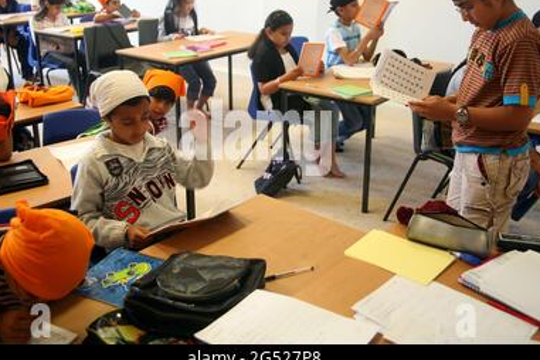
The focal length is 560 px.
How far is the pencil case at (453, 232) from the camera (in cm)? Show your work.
Edge pixels: (407, 224), (490, 241)
Real size parallel to the image plane ≈ 23.7 cm
Size in the image = √((490 − 407)² + (241 − 224)²) = 85 px
Depth = focal length × real size ÷ size in the image = 560 × 23.7 ÷ 85 = 156.1 cm
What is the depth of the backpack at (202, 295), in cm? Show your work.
Edge pixels: (152, 334), (260, 258)
Real size parallel to the image plane ≈ 30.7 cm
Size in the image = √((260 − 152)² + (334 − 258)²) = 132 px
Depth = focal length × real size ÷ size in the image = 560 × 30.7 ÷ 132 = 130.2 cm
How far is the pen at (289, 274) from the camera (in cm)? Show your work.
Edge pixels: (264, 279), (314, 268)
Real size parallel to the image plane ≈ 13.6 cm
Size in the image = √((314 − 264)² + (279 − 268)²) = 51 px
Depth = focal length × real size ÷ size in the image = 560 × 13.6 ÷ 51 = 149.3 cm
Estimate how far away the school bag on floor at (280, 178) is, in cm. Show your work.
Edge pixels: (255, 191), (299, 165)
Real size parallel to the image plane ≈ 34.2 cm
Size in the image = √((299 − 255)² + (191 − 165)²) = 51 px
Depth = focal length × real size ÷ size in the image = 560 × 34.2 ÷ 51 = 375.5 cm
